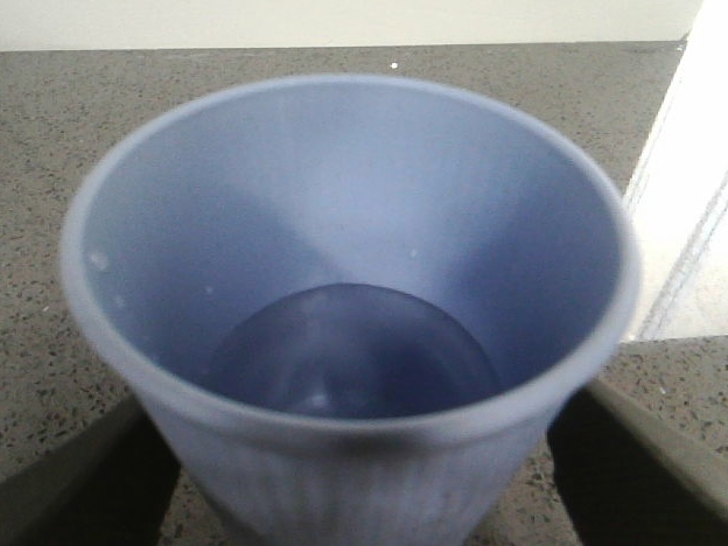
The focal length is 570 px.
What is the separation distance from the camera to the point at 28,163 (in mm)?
276

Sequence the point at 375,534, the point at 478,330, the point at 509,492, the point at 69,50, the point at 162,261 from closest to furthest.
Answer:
the point at 375,534 → the point at 162,261 → the point at 478,330 → the point at 509,492 → the point at 69,50

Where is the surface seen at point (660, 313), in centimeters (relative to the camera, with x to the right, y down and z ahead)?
(11.4, 1.5, 22.3)

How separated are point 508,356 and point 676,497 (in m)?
0.04

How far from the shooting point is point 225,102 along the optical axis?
10.7 centimetres

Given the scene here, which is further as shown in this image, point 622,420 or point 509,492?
point 509,492

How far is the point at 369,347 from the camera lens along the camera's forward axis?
0.14 metres

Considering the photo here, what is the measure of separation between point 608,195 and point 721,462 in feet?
0.13

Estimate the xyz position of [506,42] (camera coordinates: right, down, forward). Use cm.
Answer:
(10.1, -16.2, 40.3)

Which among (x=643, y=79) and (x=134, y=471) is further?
(x=643, y=79)

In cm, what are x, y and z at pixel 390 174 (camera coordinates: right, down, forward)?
(0.5, -2.1, 11.9)

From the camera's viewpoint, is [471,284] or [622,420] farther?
[471,284]

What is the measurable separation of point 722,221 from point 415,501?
10.18 inches

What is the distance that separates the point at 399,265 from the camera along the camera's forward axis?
133 mm

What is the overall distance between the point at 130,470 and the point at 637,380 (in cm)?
16.7

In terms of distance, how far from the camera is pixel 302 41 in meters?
0.38

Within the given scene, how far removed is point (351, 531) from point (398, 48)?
363 mm

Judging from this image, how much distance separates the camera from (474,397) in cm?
13.1

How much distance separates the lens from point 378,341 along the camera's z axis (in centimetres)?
14.0

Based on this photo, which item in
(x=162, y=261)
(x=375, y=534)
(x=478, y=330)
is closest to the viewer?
(x=375, y=534)

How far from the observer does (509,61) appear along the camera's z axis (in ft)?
1.25

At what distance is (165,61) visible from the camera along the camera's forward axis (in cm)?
35.6

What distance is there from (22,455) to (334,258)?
0.11 meters
